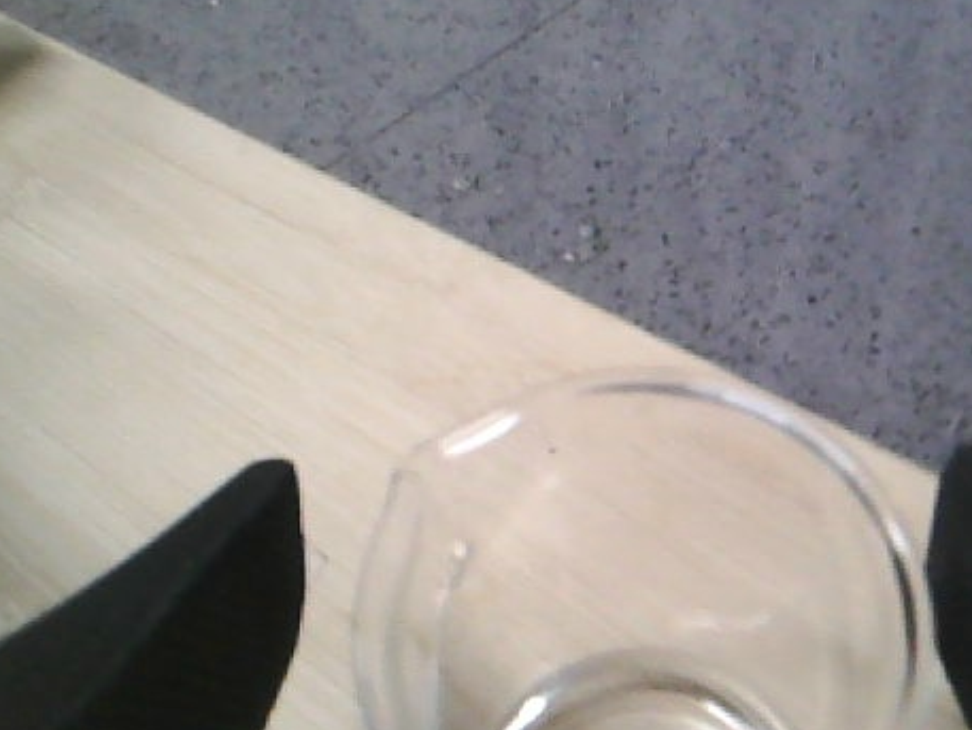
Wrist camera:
1. Report the distance the wooden board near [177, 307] lies ahead of the fingertips along the gripper's heading. Answer in centimeters. Digits only.
9
2. Would a move to the left bring the gripper in line with the wooden board? Return a boolean.
true
